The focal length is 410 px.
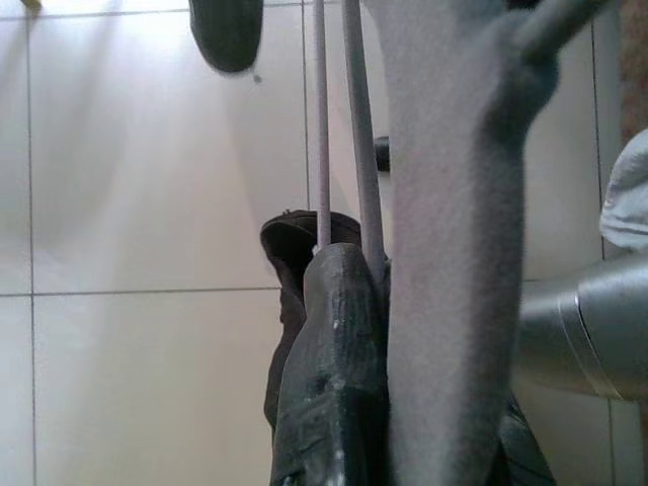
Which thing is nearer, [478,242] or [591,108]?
[478,242]

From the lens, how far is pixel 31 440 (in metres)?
0.81

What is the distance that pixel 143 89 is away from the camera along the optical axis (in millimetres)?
812

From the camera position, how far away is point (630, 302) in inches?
9.98

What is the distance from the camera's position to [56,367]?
805 mm

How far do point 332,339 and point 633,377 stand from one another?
0.942 feet

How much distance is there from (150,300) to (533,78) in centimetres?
82.9

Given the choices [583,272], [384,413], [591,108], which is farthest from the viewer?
[591,108]

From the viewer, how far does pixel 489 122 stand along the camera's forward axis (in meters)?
0.07

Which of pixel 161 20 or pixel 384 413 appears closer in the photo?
pixel 384 413

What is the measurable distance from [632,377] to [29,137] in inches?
40.03

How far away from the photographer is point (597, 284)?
27.2 cm

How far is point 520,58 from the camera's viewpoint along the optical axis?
2.91 inches

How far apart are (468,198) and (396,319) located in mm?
27

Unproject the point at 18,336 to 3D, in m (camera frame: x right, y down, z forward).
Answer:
(-0.610, 0.187, 0.817)

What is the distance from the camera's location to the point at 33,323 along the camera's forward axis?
0.81 metres

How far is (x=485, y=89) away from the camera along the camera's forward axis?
0.246ft

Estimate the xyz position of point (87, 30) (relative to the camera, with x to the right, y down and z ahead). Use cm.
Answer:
(-47.6, -43.0, 82.2)

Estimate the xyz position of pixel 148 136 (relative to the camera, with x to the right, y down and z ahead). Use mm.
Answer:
(-347, -212, 810)

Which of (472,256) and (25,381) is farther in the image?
(25,381)

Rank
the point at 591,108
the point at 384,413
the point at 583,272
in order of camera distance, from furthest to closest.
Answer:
the point at 591,108 → the point at 583,272 → the point at 384,413

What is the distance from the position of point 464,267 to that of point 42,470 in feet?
3.37

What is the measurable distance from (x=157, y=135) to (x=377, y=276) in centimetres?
83.3
